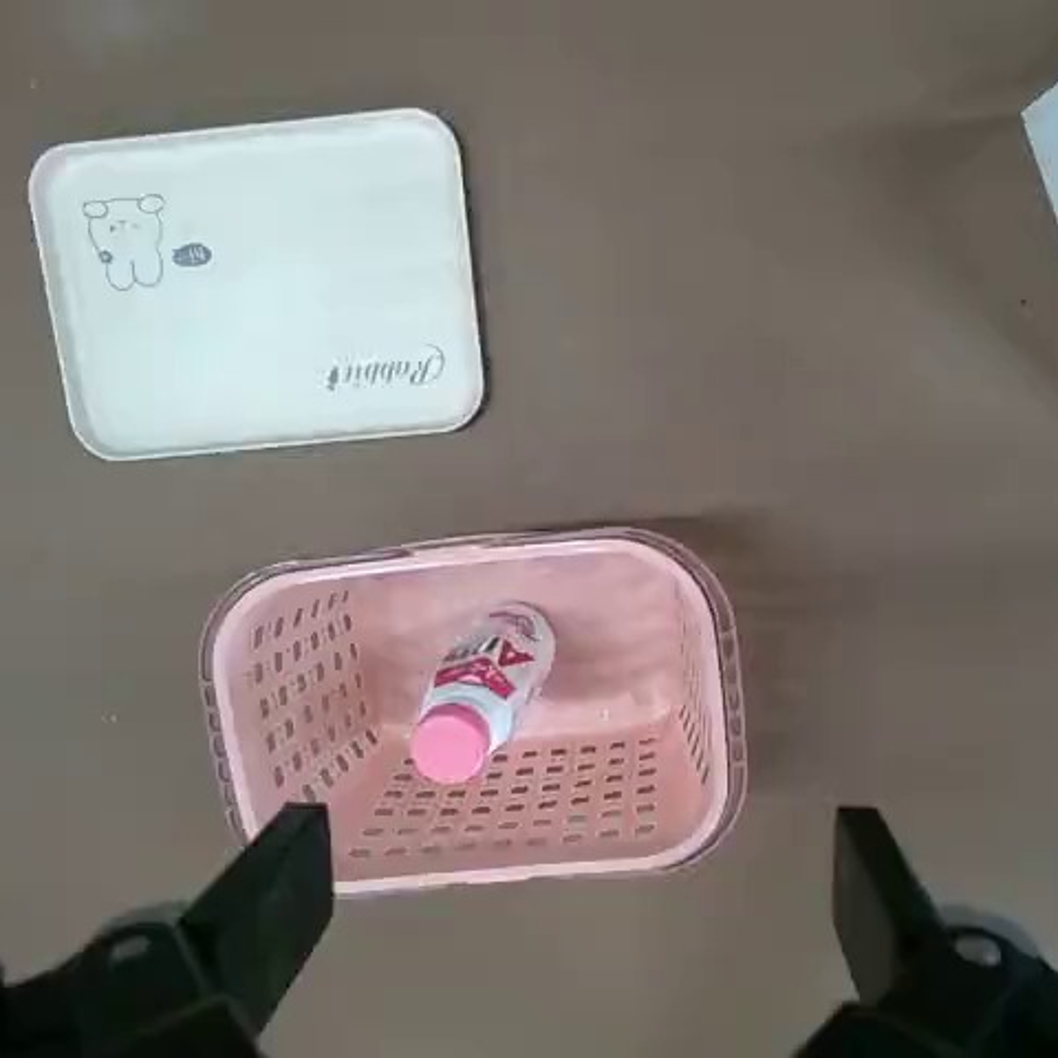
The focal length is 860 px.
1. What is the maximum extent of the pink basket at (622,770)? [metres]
roughly 0.296m
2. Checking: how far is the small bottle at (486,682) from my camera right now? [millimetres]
roughly 483mm
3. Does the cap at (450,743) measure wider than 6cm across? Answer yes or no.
no
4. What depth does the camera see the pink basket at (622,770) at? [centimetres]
roughly 59.2cm
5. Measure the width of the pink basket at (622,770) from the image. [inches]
roughly 7.9in
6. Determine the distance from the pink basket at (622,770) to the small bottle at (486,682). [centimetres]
roughly 15.4cm
